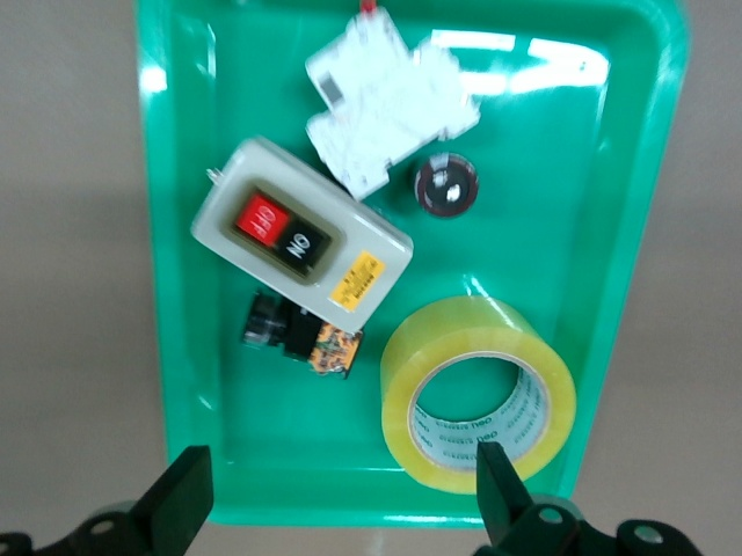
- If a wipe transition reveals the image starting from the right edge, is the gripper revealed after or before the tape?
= after
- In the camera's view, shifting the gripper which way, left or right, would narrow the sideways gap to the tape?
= right
